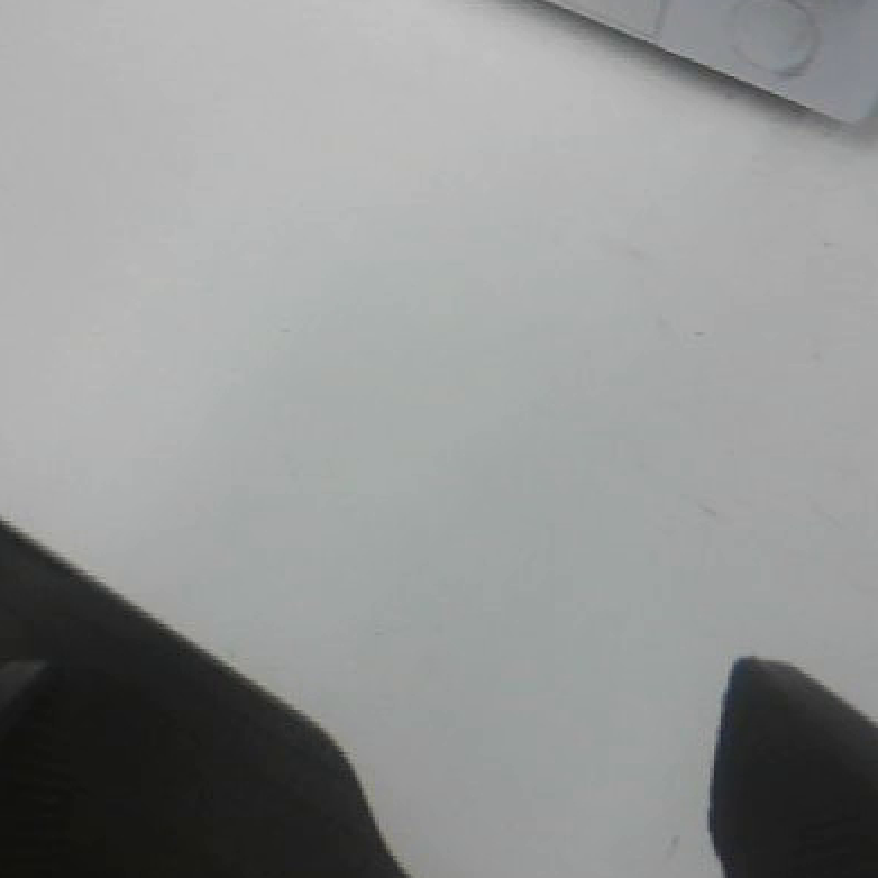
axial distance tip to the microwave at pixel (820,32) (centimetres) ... 36.0
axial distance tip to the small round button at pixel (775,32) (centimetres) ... 37.2
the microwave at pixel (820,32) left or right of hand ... right
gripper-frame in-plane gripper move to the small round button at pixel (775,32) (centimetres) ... 15.9 to the right and 6.7 up
